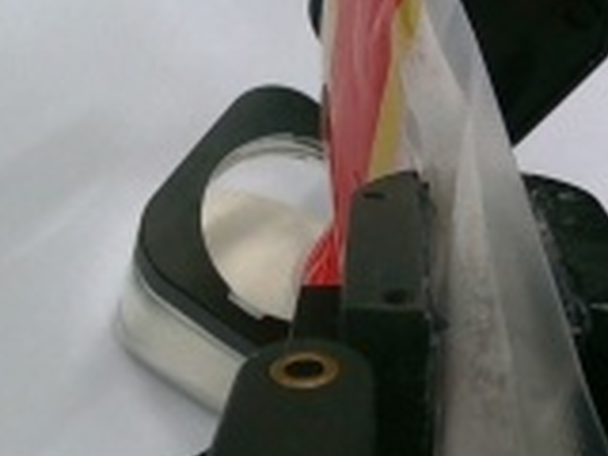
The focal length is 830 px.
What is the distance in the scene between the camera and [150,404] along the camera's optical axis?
282 mm

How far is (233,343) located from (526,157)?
19.3 centimetres

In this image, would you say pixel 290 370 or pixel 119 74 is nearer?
pixel 290 370

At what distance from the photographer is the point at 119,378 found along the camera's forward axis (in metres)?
0.283

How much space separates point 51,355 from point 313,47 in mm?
165

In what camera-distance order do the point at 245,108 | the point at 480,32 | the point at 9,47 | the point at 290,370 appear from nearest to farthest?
the point at 290,370
the point at 480,32
the point at 245,108
the point at 9,47

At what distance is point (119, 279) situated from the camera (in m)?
0.296

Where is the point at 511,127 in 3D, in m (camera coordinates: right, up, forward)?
(0.057, 0.028, 0.221)

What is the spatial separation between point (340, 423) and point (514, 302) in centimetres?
2.4

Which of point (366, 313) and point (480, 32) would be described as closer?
point (366, 313)

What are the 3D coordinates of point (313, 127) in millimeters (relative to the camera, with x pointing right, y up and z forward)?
(3, 29, 242)

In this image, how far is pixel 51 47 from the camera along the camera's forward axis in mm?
322

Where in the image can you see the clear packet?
(492, 404)

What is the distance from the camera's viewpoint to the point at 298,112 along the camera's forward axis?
0.243 metres

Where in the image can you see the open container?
(214, 248)

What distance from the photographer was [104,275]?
0.968ft

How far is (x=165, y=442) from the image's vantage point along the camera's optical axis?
0.279 metres

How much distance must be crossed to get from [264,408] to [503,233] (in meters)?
0.033

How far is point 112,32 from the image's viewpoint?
33.2 cm
